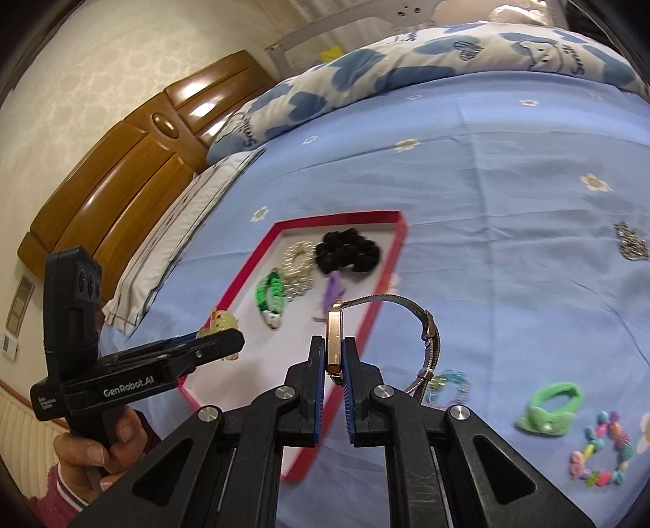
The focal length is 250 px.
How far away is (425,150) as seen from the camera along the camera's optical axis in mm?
359

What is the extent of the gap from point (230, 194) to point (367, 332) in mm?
658

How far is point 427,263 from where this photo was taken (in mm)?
241

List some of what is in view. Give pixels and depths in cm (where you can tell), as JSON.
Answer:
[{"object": "pale beaded bracelet", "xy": [449, 384]}, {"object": "colourful bead bracelet", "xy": [599, 455]}, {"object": "rose-gold watch", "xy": [334, 341], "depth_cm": 11.7}, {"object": "quilt", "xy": [406, 65]}, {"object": "green hair tie", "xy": [549, 408]}]

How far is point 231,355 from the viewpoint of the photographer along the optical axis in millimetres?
183

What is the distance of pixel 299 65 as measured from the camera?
1.235 m

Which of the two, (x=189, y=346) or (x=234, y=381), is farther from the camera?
(x=234, y=381)

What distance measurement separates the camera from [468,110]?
1.255 ft

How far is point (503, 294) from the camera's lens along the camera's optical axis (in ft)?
0.593

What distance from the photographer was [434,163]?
328mm

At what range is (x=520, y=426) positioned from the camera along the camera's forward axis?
112 millimetres

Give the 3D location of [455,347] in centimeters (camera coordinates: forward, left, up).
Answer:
(17.9, -10.1, -5.5)

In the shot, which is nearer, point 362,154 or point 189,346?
point 189,346

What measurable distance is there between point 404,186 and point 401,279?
16.1 cm

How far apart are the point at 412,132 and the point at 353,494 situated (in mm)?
549

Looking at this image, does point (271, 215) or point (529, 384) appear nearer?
point (529, 384)

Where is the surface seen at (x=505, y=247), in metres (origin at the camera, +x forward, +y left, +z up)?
(0.204, -0.174, 0.031)

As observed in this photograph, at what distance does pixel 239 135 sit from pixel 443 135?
2.667 ft
